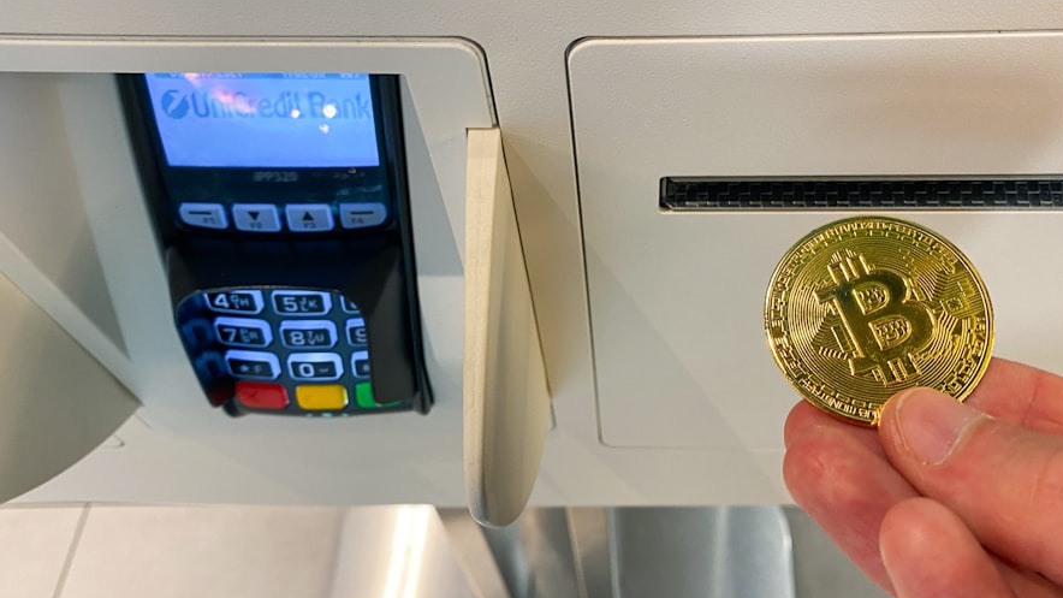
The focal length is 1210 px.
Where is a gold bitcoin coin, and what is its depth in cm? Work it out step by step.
Location: (877, 315)
Edges: (764, 313), (992, 318)
Size in pixels = sqrt((992 - 764)**2 + (318 - 313)**2) = 228 px
Real size ~ 4.0 cm
Depth = focal length * real size / size in pixels = 1210 * 4.0 / 228 = 21.2 cm
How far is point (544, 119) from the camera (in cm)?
20.3
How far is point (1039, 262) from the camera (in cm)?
22.5
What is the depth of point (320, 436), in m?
0.282
